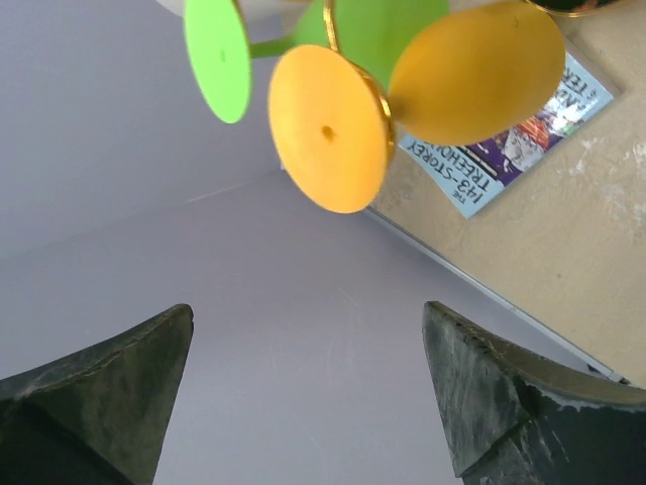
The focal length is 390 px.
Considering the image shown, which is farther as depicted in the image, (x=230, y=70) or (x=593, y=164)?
(x=593, y=164)

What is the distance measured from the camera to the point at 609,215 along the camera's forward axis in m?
0.378

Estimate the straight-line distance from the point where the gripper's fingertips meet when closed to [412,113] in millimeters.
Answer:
124

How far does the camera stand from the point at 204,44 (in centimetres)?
23.5

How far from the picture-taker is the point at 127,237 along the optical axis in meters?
0.633

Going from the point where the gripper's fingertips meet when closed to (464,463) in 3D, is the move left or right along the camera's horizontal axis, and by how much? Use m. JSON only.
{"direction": "right", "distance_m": 0.046}

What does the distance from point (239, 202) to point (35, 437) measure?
2.255 feet

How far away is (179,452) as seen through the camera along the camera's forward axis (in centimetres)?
38.6

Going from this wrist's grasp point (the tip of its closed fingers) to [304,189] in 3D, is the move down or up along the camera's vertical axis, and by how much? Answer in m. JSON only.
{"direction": "up", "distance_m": 0.054}

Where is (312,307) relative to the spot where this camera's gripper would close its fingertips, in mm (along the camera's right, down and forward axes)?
(-14, 61, 398)

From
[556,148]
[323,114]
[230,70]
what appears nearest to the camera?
[323,114]

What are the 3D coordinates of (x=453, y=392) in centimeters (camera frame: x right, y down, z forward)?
(3.7, 4.3, 11.4)

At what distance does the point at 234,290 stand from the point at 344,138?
1.406 feet

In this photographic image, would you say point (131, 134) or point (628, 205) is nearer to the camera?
point (628, 205)

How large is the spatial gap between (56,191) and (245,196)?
0.995 ft

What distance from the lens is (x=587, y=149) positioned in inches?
14.54

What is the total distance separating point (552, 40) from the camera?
0.742 ft

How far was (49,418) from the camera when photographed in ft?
0.232

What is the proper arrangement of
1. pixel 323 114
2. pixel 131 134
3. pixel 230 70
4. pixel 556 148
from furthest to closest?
pixel 131 134
pixel 556 148
pixel 230 70
pixel 323 114

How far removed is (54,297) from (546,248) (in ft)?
2.055

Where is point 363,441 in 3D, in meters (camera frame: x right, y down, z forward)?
(0.037, 0.203, 0.407)

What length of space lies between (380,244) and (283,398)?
315 millimetres

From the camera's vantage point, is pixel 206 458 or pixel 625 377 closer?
pixel 206 458

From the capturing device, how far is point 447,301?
56.5 centimetres

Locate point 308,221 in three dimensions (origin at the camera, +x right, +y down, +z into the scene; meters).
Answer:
(-0.035, -0.043, 0.702)

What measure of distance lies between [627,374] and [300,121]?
460 mm

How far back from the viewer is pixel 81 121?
0.550 m
